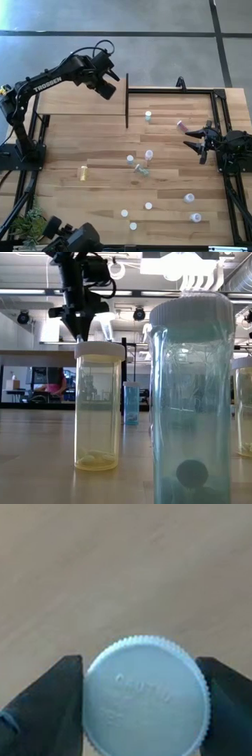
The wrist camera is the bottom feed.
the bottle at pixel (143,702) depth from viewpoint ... 10 centimetres.
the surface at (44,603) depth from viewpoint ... 16 centimetres.
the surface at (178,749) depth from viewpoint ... 9 centimetres.
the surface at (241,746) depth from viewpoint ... 8 centimetres.
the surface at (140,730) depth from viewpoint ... 10 centimetres.
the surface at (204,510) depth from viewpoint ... 16 centimetres.
